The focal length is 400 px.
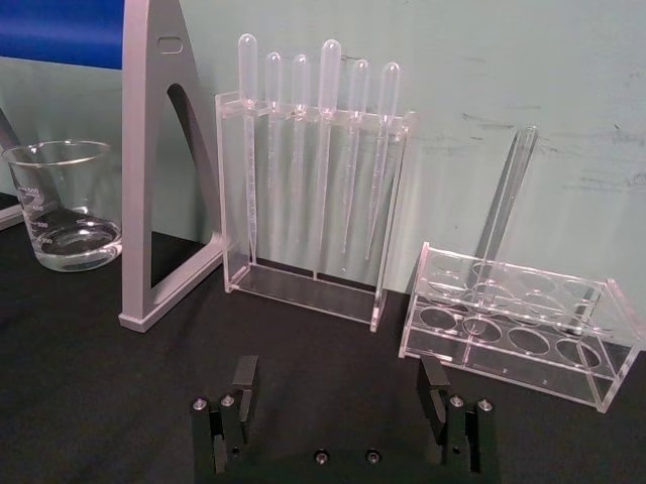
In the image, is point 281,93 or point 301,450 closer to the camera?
point 301,450

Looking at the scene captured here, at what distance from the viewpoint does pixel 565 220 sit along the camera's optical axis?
1.091 feet

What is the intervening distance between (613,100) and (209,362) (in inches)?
14.16

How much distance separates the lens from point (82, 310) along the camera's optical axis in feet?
1.17

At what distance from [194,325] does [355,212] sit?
0.18 metres

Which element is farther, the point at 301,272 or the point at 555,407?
the point at 301,272

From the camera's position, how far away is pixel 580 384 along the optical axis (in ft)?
1.01

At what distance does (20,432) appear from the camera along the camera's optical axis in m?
0.25

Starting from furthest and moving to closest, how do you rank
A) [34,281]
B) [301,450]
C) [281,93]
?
[34,281] → [281,93] → [301,450]

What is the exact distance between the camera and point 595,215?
32.3 centimetres

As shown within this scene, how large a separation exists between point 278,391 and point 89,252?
0.26 metres

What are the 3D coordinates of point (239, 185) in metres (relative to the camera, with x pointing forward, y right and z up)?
(0.374, -0.076, 0.054)

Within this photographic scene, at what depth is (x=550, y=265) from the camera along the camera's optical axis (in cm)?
35.3

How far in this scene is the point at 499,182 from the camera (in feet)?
1.11

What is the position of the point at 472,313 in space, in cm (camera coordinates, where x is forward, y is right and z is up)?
(36.8, 14.1, -6.6)

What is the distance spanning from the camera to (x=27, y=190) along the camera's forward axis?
1.197 feet

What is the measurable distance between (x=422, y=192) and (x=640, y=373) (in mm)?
236

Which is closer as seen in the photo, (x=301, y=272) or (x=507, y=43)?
(x=507, y=43)

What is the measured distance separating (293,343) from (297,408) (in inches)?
2.63

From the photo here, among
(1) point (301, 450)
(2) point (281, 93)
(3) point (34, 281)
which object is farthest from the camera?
(3) point (34, 281)

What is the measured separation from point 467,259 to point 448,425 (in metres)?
0.27

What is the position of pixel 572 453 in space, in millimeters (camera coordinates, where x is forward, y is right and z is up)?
(260, 167, -140)

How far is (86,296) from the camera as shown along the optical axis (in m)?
0.37
